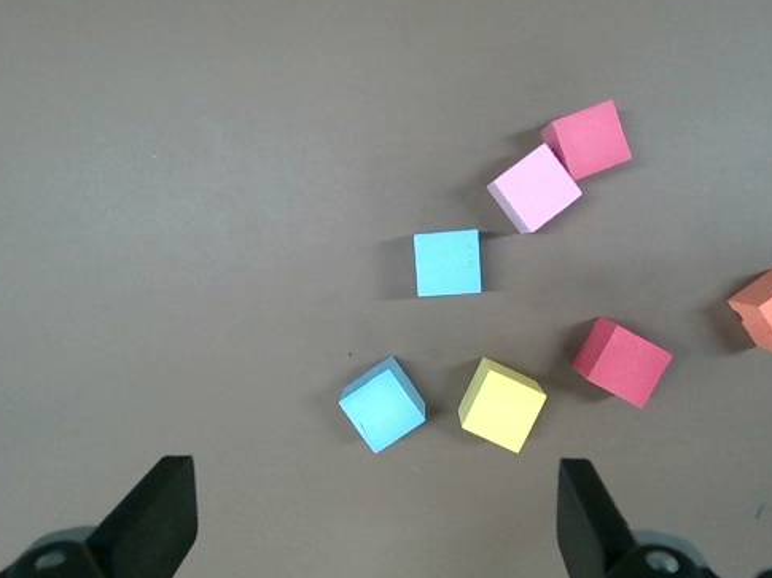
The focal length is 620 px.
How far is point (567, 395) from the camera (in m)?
0.648
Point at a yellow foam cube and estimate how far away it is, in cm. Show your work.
Position in the image: (500, 406)
Endpoints: (468, 390), (533, 420)
Apparent size = √((533 − 468)² + (420 − 390)²) = 72 px
True size ≈ 6.7 cm
Depth = focal length × true size / apparent size = 620 × 6.7 / 72 = 57.7 cm
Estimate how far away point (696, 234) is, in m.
0.638
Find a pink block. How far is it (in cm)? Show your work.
Position in the image: (535, 188)
Endpoints: (506, 211), (563, 168)
Apparent size = √((563 − 506)² + (211 − 168)²) = 71 px
True size ≈ 6.6 cm
Depth = focal length × true size / apparent size = 620 × 6.6 / 71 = 57.6 cm
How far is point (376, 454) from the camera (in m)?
0.654
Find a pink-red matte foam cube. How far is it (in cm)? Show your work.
Position in the image: (586, 139)
Endpoints: (556, 153), (622, 129)
Apparent size = √((622 − 556)² + (153 − 129)²) = 70 px
True size ≈ 6.5 cm
Depth = focal length × true size / apparent size = 620 × 6.5 / 70 = 57.6 cm
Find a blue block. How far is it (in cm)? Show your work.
Position in the image: (384, 406)
Endpoints: (353, 425), (413, 385)
Apparent size = √((413 − 353)² + (425 − 385)²) = 72 px
True size ≈ 6.8 cm
Depth = focal length × true size / apparent size = 620 × 6.8 / 72 = 58.6 cm
